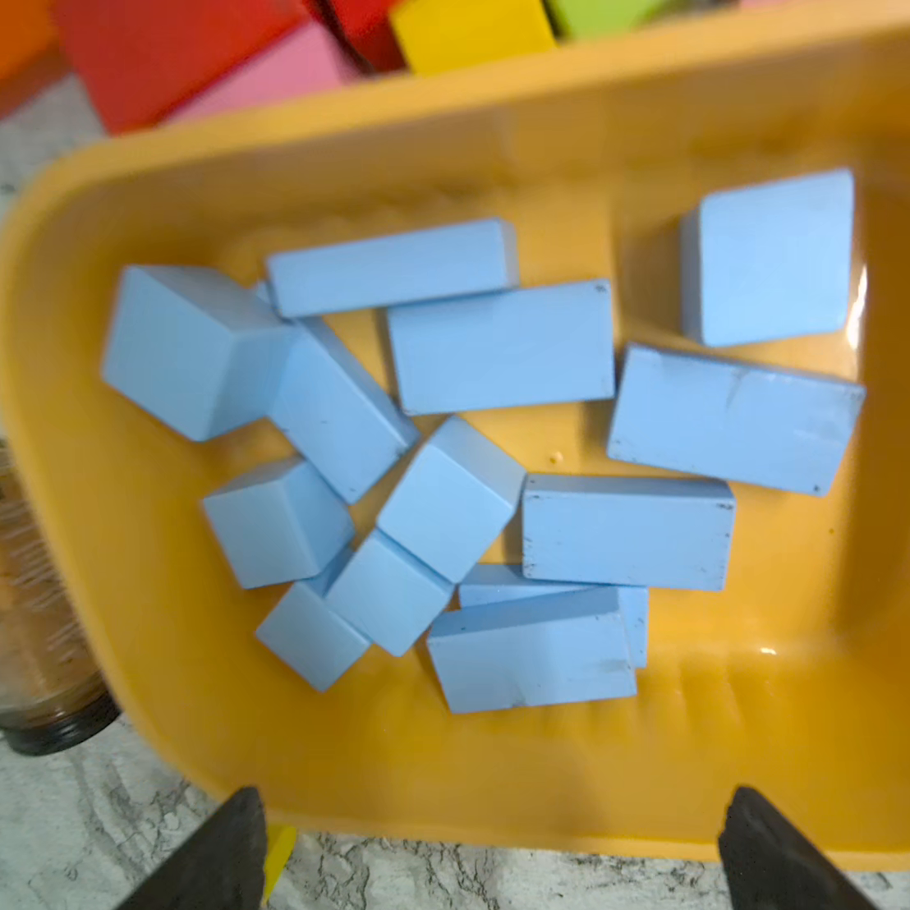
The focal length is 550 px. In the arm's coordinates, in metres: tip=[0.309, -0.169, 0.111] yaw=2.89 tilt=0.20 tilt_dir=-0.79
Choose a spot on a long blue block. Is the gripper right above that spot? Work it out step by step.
Long blue block: pixel (606, 528)
Going straight down, the gripper lands at: (529, 576)
Error right in the picture ≈ 0.021 m
Error up in the picture ≈ 0.017 m
Picture right, in the arm's axes = (cos(yaw), sin(yaw)) = (cos(2.89), sin(2.89)) = (-0.969, 0.249)
Picture up, in the arm's axes = (-sin(yaw), cos(yaw)) = (-0.249, -0.969)
Move = error right · picture right + error up · picture up = 0.021 · (-0.969, 0.249) + 0.017 · (-0.249, -0.969) = (-0.025, -0.011) m
Goal = tip + move = (0.309, -0.169) + (-0.025, -0.011) = (0.284, -0.180) m
Distance to move = √((-0.025)² + (-0.011)²) = 0.027 m
Lined up (within 0.02 m)? 0.027 ≥ 0.02, so no
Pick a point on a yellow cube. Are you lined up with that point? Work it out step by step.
Yellow cube: pixel (447, 32)
Going straight down, the gripper lands at: (529, 576)
Error right in the picture ≈ -0.019 m
Error up in the picture ≈ 0.125 m
Picture right, in the arm's axes = (cos(yaw), sin(yaw)) = (cos(2.89), sin(2.89)) = (-0.969, 0.249)
Picture up, in the arm's axes = (-sin(yaw), cos(yaw)) = (-0.249, -0.969)
Move = error right · picture right + error up · picture up = -0.019 · (-0.969, 0.249) + 0.125 · (-0.249, -0.969) = (-0.013, -0.126) m
Goal = tip + move = (0.309, -0.169) + (-0.013, -0.126) = (0.296, -0.295) m
Distance to move = √((-0.013)² + (-0.126)²) = 0.127 m
Lined up (within 0.02 m)? 0.127 ≥ 0.02, so no
